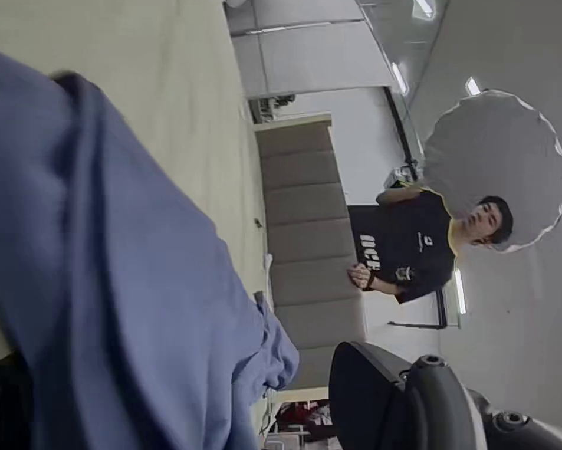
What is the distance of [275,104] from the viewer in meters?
5.655

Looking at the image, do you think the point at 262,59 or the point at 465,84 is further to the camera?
the point at 465,84

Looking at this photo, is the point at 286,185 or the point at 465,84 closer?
the point at 286,185

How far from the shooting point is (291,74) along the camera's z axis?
3020mm

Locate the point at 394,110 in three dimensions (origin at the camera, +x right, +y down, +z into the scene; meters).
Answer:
(2.993, -2.797, 8.001)

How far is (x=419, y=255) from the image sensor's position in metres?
1.396

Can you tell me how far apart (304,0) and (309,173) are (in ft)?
10.219

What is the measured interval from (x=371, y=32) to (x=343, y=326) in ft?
10.495

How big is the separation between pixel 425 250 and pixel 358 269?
367 mm

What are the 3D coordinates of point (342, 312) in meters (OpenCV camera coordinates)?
(0.239, 0.327, 1.232)

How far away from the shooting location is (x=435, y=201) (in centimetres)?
145.5

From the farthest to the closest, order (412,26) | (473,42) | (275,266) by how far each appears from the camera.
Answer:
(412,26), (473,42), (275,266)

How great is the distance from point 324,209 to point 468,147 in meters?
0.917

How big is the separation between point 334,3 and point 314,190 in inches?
124.73

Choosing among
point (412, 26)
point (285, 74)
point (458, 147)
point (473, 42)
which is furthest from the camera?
point (412, 26)

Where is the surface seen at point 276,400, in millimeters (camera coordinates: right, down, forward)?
(11, 636, 1128)

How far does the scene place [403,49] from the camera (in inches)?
332.12

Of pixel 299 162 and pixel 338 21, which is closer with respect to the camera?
pixel 299 162

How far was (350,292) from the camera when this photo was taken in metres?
1.256

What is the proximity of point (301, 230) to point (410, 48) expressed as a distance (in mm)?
9141

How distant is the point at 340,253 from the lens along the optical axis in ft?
4.284

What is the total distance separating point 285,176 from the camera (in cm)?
142.9

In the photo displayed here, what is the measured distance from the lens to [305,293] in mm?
1258
